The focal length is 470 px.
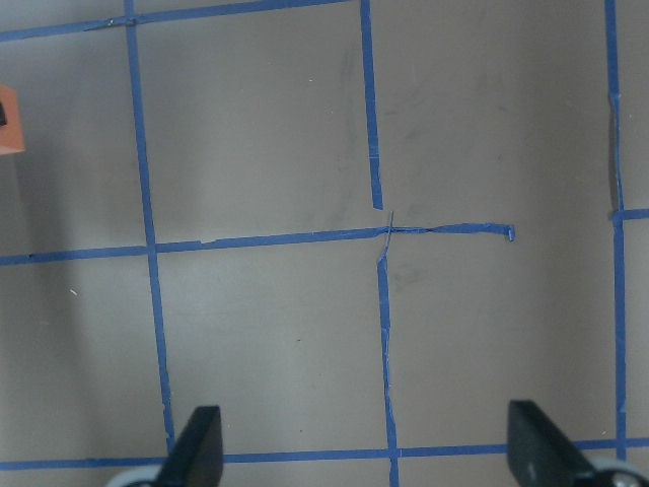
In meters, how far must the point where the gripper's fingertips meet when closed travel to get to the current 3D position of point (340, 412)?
0.37

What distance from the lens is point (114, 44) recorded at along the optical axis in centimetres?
49.0

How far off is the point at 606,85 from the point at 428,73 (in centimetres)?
17.4

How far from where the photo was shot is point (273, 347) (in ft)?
1.66

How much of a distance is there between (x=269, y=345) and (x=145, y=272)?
156mm

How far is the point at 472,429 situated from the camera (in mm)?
499

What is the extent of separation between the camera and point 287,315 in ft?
1.65

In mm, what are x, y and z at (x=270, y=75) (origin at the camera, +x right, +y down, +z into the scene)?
(-57, -174, 482)

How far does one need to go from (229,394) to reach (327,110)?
0.32 meters

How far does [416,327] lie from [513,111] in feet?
0.79

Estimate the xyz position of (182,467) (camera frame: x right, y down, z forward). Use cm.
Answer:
(-3.4, 5.3, 11.2)

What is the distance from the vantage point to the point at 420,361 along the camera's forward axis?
496mm

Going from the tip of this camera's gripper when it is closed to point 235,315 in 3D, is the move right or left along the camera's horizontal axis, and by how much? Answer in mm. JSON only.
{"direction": "left", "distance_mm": 109}

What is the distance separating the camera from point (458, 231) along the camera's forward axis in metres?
0.48

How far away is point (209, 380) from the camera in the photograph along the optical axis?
1.691ft

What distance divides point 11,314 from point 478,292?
51.2cm

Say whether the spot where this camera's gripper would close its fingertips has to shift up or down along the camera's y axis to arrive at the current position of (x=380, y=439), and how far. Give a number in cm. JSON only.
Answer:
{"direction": "down", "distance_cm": 15.2}

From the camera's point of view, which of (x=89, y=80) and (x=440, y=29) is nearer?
(x=440, y=29)

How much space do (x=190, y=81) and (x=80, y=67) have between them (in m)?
0.12

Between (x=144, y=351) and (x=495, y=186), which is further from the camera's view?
(x=144, y=351)

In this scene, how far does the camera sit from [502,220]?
0.48 m

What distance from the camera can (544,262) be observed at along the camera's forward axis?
18.83 inches

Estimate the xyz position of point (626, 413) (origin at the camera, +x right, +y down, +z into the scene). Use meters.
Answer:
(0.311, 0.174, 0.485)

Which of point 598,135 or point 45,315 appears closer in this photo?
point 598,135

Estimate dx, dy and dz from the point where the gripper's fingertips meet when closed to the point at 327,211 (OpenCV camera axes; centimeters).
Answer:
(-1.1, -9.3, 33.0)
